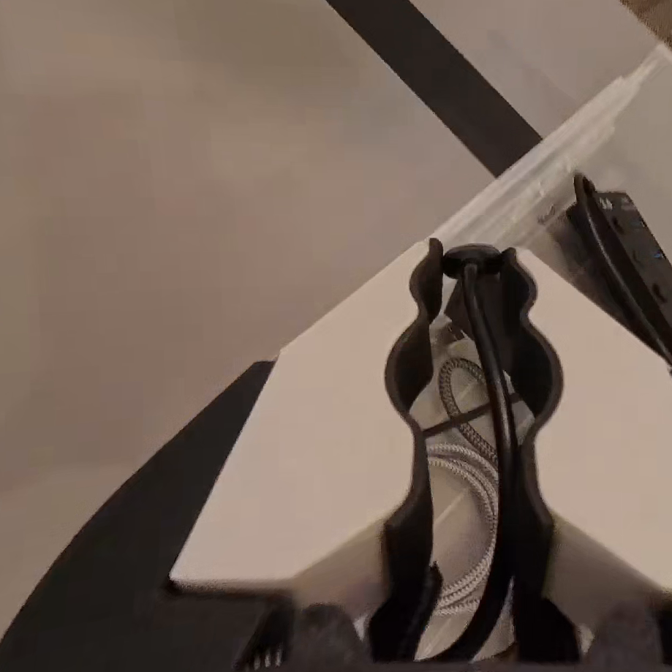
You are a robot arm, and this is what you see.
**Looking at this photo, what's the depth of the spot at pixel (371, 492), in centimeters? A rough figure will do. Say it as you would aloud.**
Seven centimetres.

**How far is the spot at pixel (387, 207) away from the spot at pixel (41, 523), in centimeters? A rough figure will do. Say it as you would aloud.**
Twenty-two centimetres.

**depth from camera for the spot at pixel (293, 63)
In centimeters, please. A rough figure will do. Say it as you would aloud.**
Thirty-six centimetres.

